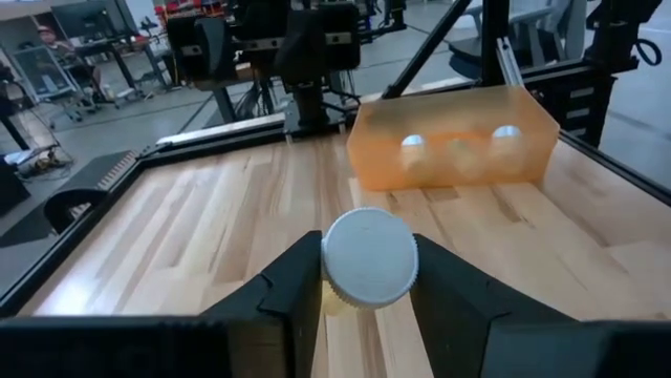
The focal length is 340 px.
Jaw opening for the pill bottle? The estimated width of the pill bottle is 0.026 metres.
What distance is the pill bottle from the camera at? The pill bottle lies at roughly 0.092 metres from the camera.
